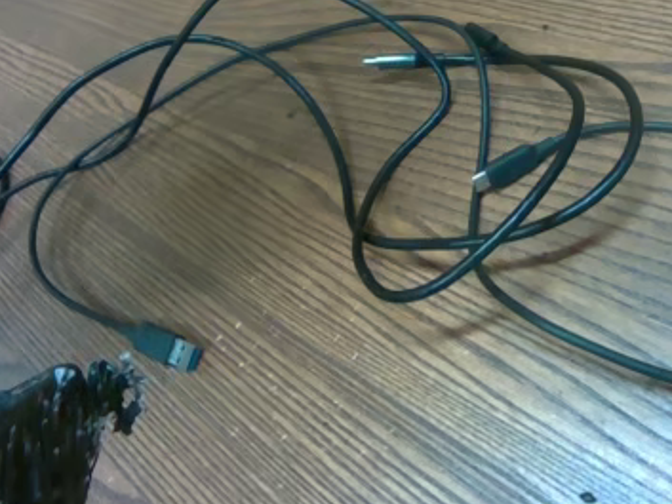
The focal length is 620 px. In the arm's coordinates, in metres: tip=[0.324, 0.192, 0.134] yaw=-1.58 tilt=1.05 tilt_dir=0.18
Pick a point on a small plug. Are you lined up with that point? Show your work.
Small plug: pixel (155, 339)
Spot straight below the gripper: (548, 499)
Error right in the image ≈ -0.182 m
Error up in the image ≈ 0.074 m
Image right, in the arm's axes = (cos(yaw), sin(yaw)) = (cos(-1.58), sin(-1.58)) = (-0.009, -1.000)
Image up, in the arm's axes = (-sin(yaw), cos(yaw)) = (1.000, -0.009)
Move = error right · image right + error up · image up = -0.182 · (-0.009, -1.000) + 0.074 · (1.000, -0.009) = (0.076, 0.181) m
New position = tip + move = (0.324, 0.192) + (0.076, 0.181) = (0.400, 0.373) m
Length of the move = √(0.076² + 0.181²) = 0.196 m
Lined up (within 0.02 m)? 0.196 ≥ 0.02, so no
